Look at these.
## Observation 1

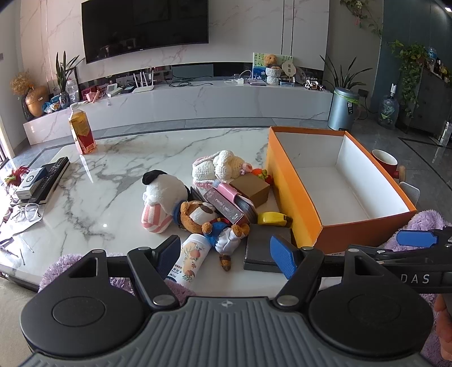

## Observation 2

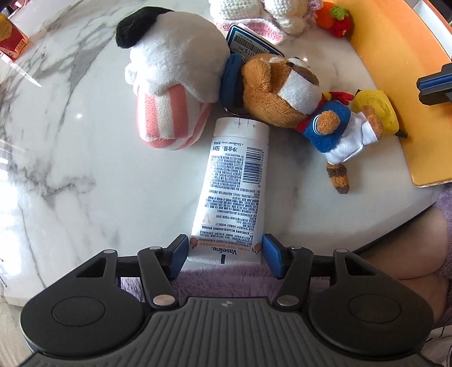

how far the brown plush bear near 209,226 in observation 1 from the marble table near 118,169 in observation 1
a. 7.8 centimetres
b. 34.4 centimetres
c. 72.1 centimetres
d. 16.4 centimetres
b.
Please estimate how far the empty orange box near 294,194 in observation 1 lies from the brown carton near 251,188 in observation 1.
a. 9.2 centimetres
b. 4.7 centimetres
a.
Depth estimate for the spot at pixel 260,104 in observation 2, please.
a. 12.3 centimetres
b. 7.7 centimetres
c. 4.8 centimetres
a.
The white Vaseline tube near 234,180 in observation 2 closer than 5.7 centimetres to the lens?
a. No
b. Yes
a.
